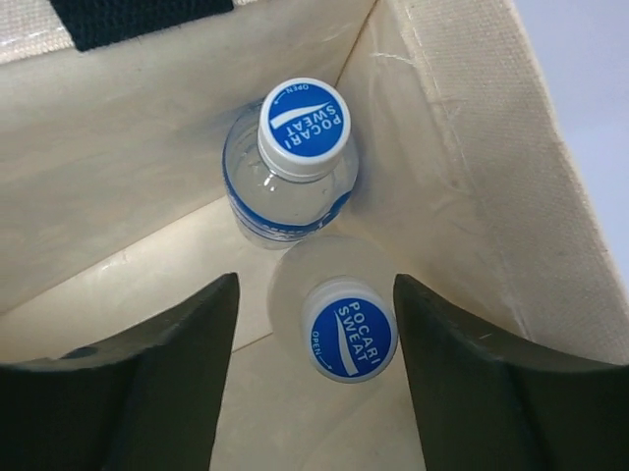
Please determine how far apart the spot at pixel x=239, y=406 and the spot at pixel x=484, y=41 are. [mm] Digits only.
300
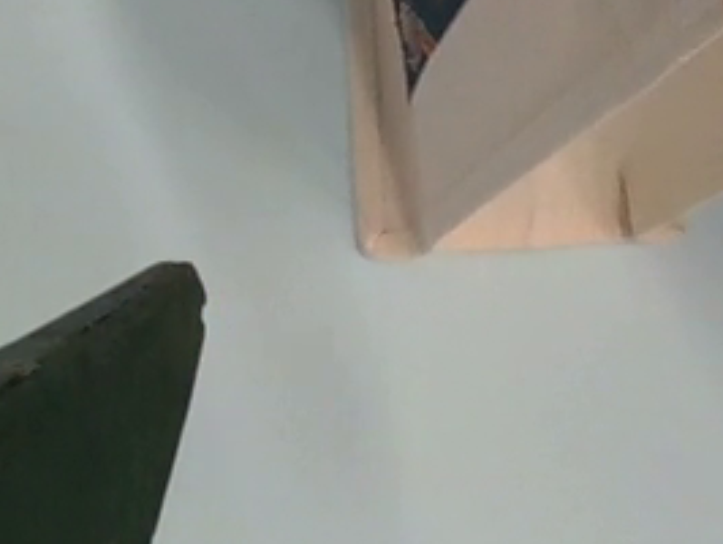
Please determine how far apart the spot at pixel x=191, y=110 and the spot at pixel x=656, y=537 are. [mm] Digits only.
265
